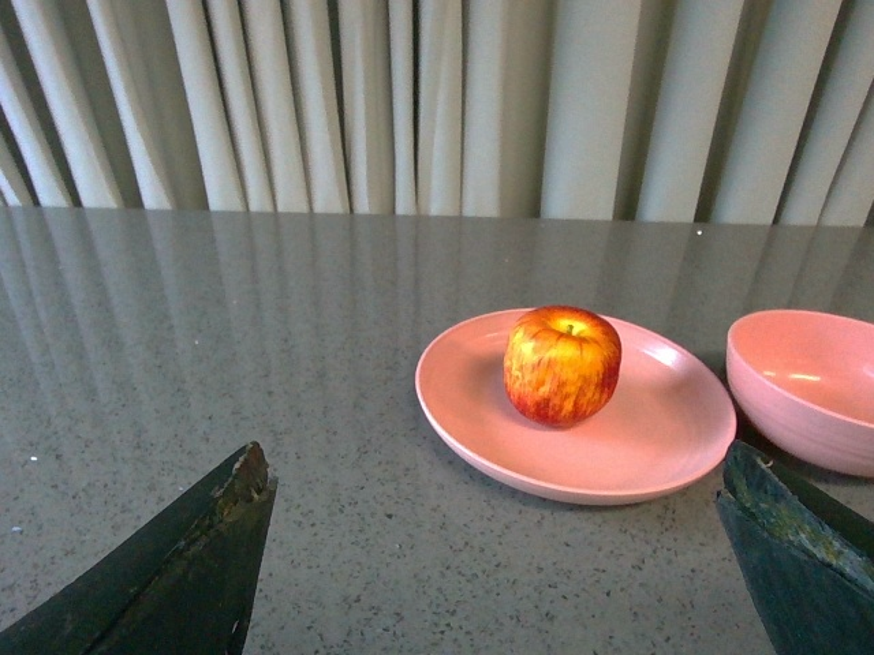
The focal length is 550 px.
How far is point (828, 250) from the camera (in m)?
0.647
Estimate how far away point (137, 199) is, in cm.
76.0
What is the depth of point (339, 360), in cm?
41.4
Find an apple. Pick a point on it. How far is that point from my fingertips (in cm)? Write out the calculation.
Where the fingertips would meet: pixel (484, 449), depth ~ 10.2 cm
Apple: pixel (563, 355), depth ~ 30.4 cm
Ahead = object depth - fingertip depth = 30.4 - 10.2 = 20.2 cm
Right of the fingertips ~ 6.2 cm
Down from the fingertips ~ -1.0 cm
Straight-line distance = sqrt(ahead**2 + right**2 + down**2) = sqrt(20.2**2 + 6.2**2 + (-1.0)**2) = 21.2 cm
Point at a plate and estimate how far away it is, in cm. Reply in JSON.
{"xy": [663, 433], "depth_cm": 33.5}
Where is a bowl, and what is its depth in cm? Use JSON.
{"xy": [799, 365], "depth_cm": 37.5}
